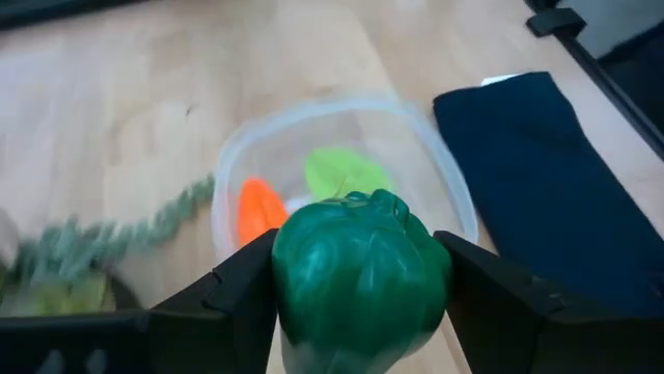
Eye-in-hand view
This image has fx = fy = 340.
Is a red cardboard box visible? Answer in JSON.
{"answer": false}

I need to know which of the surface at column 142, row 305 and the surface at column 355, row 274 is farther from the camera. Answer in JSON.
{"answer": "surface at column 142, row 305"}

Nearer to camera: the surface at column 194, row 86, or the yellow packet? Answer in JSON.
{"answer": null}

